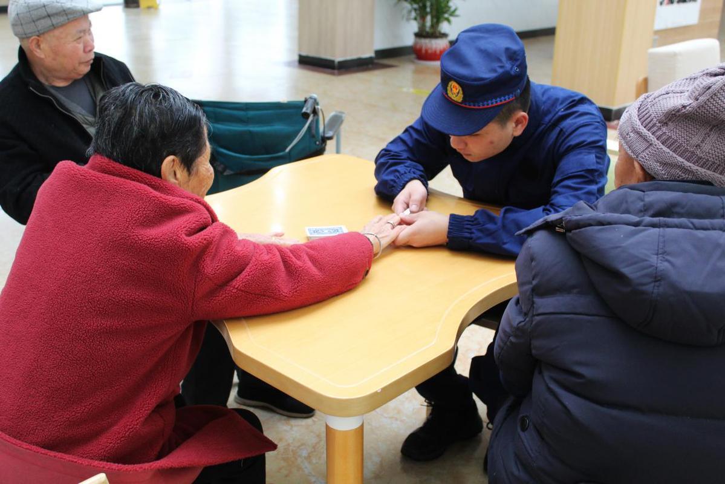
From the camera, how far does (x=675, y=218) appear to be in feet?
3.63

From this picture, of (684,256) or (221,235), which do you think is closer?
(684,256)

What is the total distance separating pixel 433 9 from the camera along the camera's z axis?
7.82 m

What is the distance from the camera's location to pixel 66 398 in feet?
4.25

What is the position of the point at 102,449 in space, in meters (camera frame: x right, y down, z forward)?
(-0.48, 0.39, 1.32)

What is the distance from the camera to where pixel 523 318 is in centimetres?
127

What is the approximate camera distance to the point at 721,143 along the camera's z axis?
3.86 feet

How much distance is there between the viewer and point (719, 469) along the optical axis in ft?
3.72

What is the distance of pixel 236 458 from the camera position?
149 cm

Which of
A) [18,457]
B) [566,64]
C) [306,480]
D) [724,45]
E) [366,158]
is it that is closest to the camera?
[18,457]

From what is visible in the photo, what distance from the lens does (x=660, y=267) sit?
104 centimetres

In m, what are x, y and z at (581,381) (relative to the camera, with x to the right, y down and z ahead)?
(0.35, 0.22, 1.14)

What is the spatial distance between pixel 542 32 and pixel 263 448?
959cm

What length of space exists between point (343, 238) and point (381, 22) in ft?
22.8

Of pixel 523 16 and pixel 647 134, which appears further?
pixel 523 16

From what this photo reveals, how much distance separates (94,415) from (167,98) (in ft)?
2.04

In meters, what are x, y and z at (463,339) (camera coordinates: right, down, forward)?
(0.40, 0.39, 2.84)

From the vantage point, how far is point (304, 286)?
58.7 inches

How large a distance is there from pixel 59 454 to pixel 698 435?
1076mm

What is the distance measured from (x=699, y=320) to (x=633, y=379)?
0.48 ft

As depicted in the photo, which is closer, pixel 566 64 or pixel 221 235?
pixel 221 235

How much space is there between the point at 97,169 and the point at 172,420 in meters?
0.53

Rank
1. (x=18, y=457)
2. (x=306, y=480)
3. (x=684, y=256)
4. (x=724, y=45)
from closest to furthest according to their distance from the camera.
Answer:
(x=684, y=256) → (x=18, y=457) → (x=306, y=480) → (x=724, y=45)
